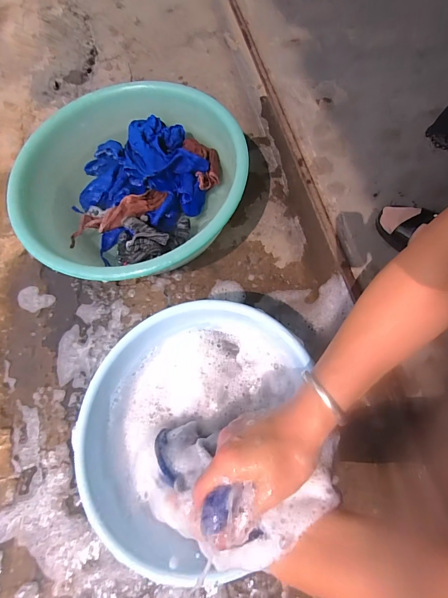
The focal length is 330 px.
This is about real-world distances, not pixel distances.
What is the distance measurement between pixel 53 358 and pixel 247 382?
0.309m

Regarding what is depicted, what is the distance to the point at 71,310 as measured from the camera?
1.916 ft

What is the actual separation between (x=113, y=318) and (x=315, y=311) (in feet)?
1.075

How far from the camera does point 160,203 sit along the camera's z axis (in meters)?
0.538

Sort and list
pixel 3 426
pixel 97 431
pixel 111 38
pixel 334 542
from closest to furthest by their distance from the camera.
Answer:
pixel 334 542, pixel 97 431, pixel 3 426, pixel 111 38

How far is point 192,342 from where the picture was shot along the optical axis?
0.485 metres

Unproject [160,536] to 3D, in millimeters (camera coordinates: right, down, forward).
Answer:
(-62, 250, 399)

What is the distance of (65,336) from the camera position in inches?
22.48

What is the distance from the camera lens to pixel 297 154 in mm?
600

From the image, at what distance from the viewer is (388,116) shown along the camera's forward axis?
2.075ft

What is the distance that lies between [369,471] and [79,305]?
1.660ft

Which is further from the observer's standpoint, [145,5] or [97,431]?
[145,5]

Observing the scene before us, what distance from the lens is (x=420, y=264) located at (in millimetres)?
266

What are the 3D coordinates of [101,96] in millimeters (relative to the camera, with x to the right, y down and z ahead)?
(-199, -343, 543)

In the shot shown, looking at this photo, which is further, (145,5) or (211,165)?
(145,5)

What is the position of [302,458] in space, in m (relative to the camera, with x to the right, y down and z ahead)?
(0.069, 0.130, 0.284)

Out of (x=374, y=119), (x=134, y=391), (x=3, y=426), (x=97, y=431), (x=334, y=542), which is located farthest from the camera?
(x=374, y=119)

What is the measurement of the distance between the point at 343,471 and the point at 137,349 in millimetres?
321

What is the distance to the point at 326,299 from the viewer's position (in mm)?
524

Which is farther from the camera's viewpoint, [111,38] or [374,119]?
[111,38]

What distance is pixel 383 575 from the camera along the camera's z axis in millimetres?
253

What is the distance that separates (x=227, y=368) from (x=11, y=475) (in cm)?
32.2

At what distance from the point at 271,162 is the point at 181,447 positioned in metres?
0.504
